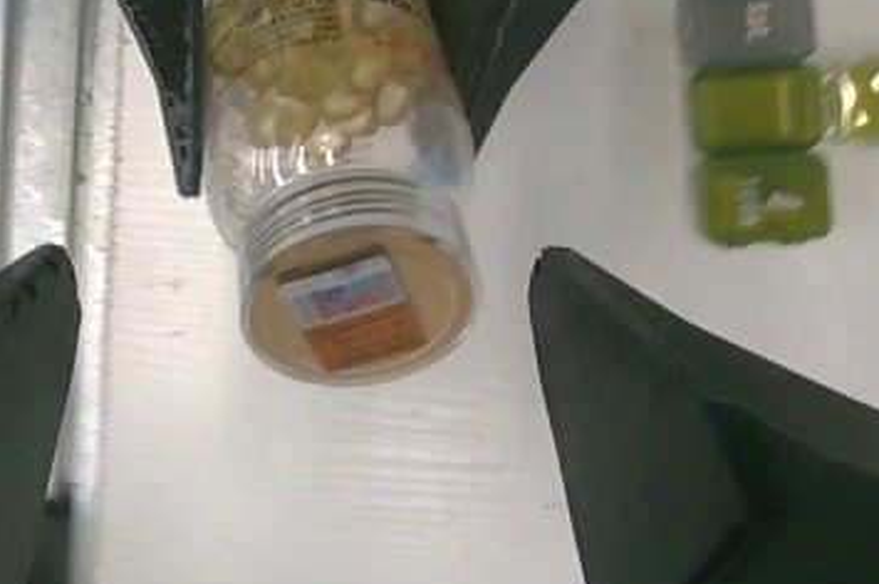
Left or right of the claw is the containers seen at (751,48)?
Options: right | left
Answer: right
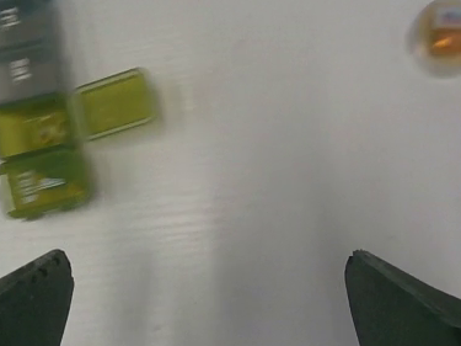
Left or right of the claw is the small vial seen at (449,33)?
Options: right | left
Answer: right
